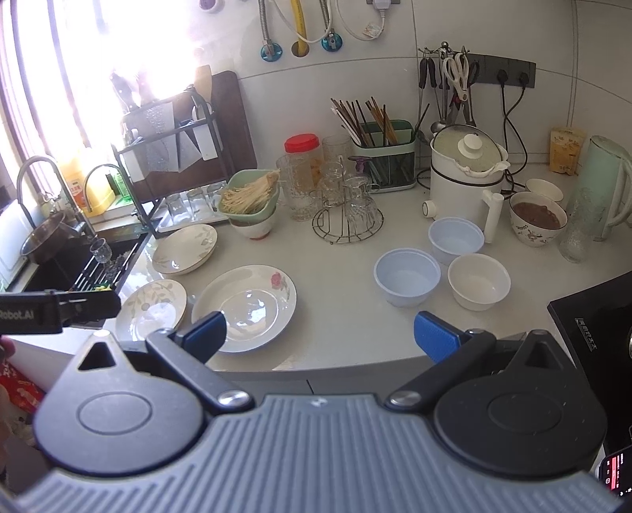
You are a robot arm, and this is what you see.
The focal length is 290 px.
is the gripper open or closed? the gripper is open.
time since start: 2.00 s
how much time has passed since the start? 2.00 s
The point at (299, 225) or the point at (562, 336): which one is nearer the camera? The point at (562, 336)
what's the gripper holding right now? it isn't holding anything.
Check whether the distance from the camera to the point at (442, 124) is below 100 centimetres. Yep
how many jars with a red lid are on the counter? just one
closest to cam between the point at (320, 101) and the point at (462, 219)? The point at (462, 219)
What's the camera's distance to the white bowl near (479, 280)? Approximately 49.2 centimetres
